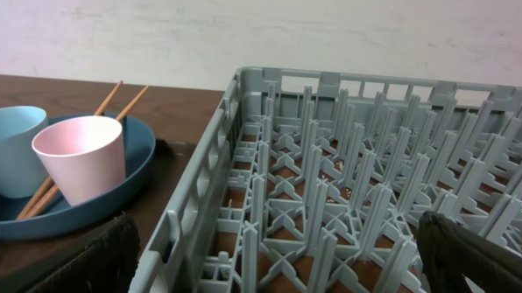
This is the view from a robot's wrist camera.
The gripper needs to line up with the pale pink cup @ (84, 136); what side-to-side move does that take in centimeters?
Left: 20.3 centimetres.

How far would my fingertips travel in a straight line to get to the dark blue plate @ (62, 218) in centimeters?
About 24.4 centimetres.

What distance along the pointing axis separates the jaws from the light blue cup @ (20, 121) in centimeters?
About 21.7 centimetres.

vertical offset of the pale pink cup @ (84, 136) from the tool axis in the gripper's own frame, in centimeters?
Down: 5.7 centimetres.

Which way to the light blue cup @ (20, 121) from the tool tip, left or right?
Left.

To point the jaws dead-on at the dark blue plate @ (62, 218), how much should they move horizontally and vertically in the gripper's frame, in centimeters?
Left: 18.6 centimetres, then down: 10.0 centimetres.

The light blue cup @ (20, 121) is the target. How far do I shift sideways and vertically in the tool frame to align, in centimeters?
Left: 28.1 centimetres, then down: 4.6 centimetres.

